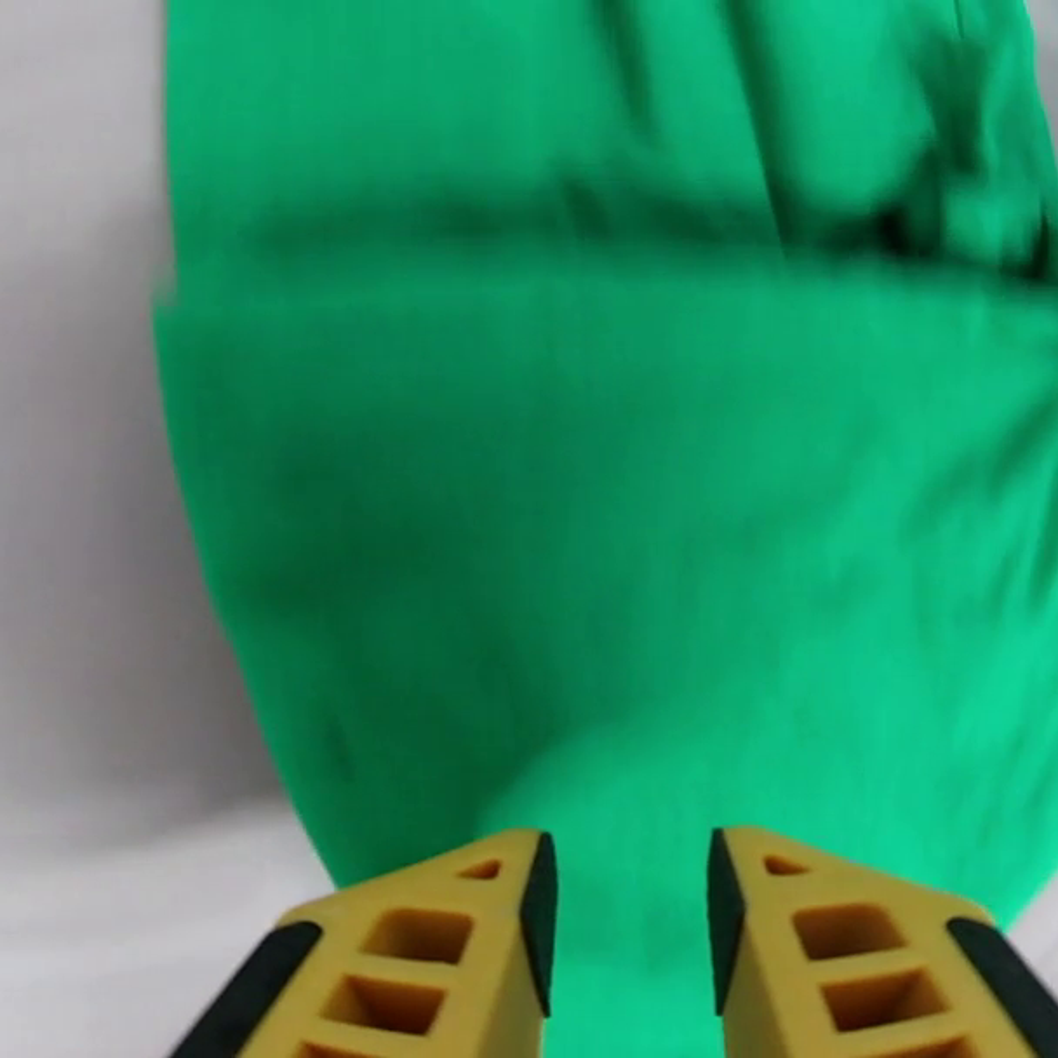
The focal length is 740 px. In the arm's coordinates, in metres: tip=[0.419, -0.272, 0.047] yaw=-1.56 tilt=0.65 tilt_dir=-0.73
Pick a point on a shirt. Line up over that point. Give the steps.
Shirt: pixel (639, 522)
Where the gripper would land: (550, 815)
Error right in the image ≈ 0.015 m
Error up in the image ≈ 0.048 m
Image right, in the arm's axes = (cos(yaw), sin(yaw)) = (cos(-1.56), sin(-1.56)) = (0.011, -1.000)
Image up, in the arm's axes = (-sin(yaw), cos(yaw)) = (1.000, 0.011)
Move = error right · image right + error up · image up = 0.015 · (0.011, -1.000) + 0.048 · (1.000, 0.011) = (0.048, -0.014) m
Goal = tip + move = (0.419, -0.272) + (0.048, -0.014) = (0.467, -0.286) m
Length of the move = √(0.048² + (-0.014)²) = 0.050 m
Lined up to begin with (within 0.02 m)? 0.050 ≥ 0.02, so no
